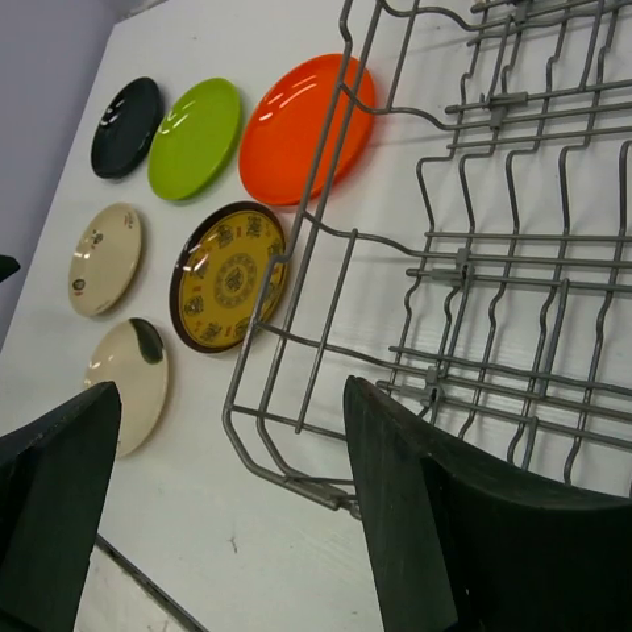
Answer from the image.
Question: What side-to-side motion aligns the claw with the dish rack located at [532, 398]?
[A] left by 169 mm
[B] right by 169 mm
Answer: [B]

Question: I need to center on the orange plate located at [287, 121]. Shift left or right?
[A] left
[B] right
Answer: [B]

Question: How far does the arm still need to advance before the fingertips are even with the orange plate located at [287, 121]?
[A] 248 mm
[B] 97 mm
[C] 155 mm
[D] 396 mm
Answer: [D]

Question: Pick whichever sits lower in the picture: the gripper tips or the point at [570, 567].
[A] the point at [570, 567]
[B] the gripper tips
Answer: [A]

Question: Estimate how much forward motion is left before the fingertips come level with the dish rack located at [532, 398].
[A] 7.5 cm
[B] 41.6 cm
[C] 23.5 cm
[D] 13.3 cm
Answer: [A]

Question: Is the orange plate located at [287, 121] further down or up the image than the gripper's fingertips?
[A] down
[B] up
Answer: [B]

